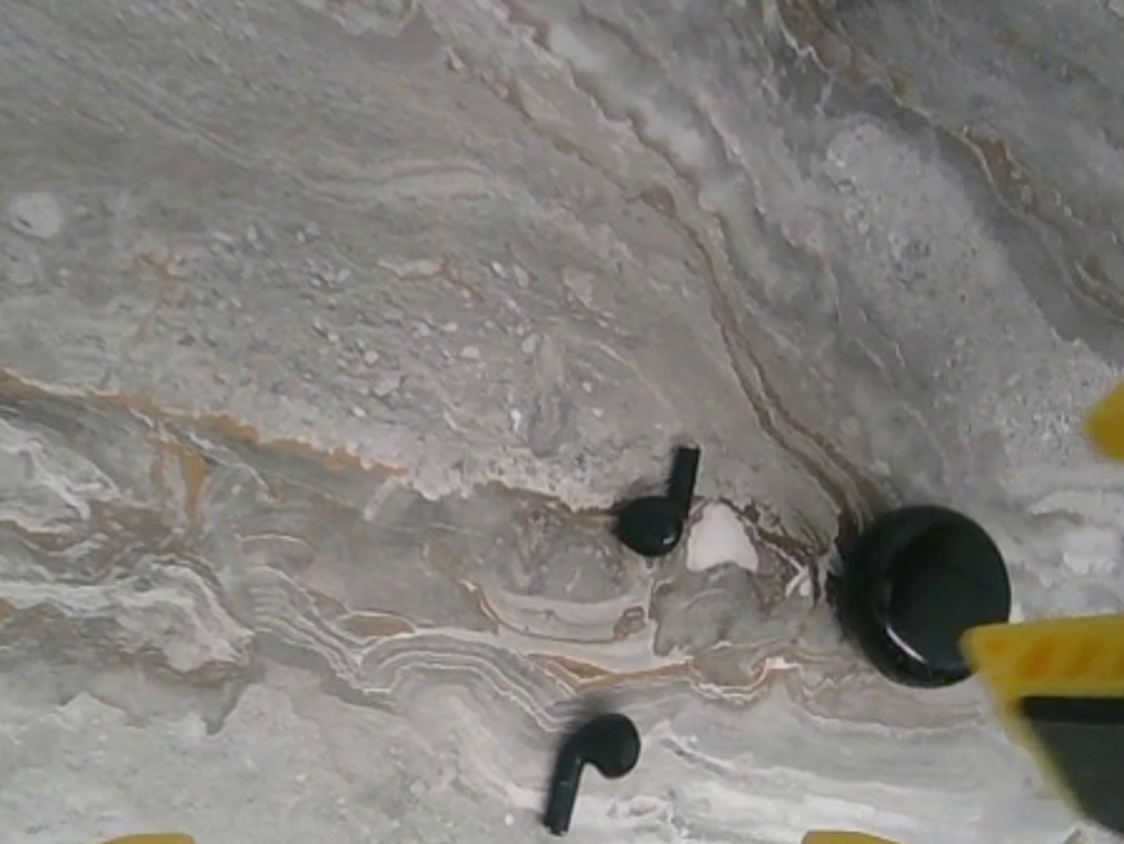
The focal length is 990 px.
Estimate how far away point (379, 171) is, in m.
0.233
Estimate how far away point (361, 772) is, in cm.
22.4
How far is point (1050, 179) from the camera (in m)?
0.304
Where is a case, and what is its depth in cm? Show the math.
Location: (919, 594)
Edge pixels: (864, 651), (983, 532)
Size in pixels = sqrt((983 - 864)^2 + (651 - 532)^2) = 168 px
True size: about 4.5 cm
Depth = focal length * true size / size in pixels = 990 * 4.5 / 168 = 26.5 cm
